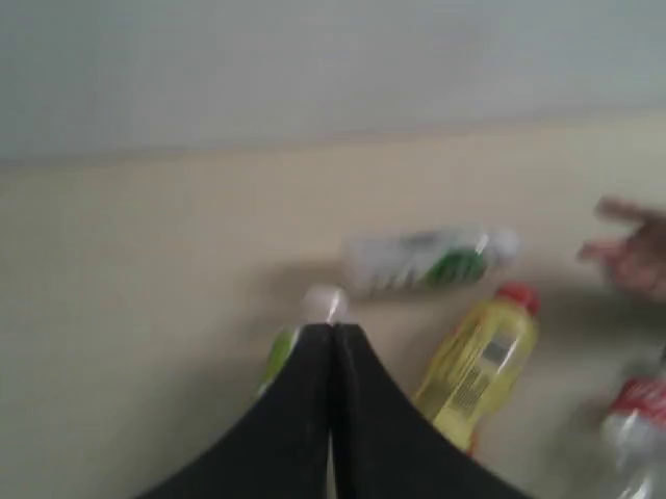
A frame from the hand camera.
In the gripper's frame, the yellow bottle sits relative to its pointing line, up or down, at 19.5 cm down.
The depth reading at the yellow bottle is 43.7 cm.
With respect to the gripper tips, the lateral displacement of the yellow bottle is 12.1 cm right.
